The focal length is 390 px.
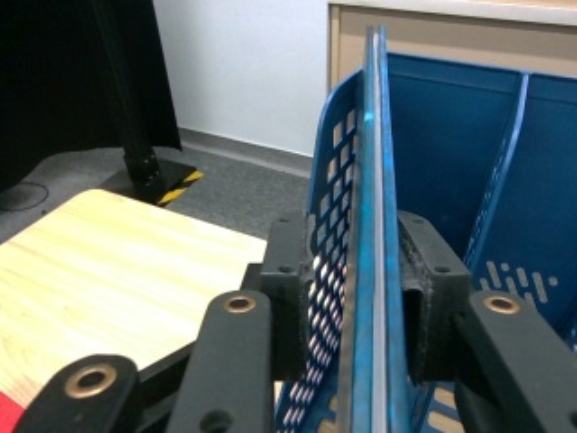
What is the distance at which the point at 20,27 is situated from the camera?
1.374 meters

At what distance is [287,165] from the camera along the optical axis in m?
1.734

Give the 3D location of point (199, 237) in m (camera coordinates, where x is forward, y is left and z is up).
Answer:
(0.522, 0.116, -0.027)

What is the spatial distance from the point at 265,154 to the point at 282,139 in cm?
11.3

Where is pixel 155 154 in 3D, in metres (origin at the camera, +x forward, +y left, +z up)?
(1.831, 0.602, 0.285)

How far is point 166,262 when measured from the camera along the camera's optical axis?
0.490 metres

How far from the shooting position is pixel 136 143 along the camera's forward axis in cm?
157.4

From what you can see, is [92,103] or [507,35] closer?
[507,35]

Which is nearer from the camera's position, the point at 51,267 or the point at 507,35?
the point at 51,267

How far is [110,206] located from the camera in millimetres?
584

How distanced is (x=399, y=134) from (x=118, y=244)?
403mm

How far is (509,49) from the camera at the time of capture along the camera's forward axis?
1.110 m

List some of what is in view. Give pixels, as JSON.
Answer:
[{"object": "thin blue book", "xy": [370, 181]}]

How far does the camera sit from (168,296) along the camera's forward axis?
448 mm

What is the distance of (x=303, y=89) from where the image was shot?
1.493m

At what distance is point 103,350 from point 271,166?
1413mm

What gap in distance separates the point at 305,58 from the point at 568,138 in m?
1.316

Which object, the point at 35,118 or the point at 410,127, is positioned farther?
the point at 35,118
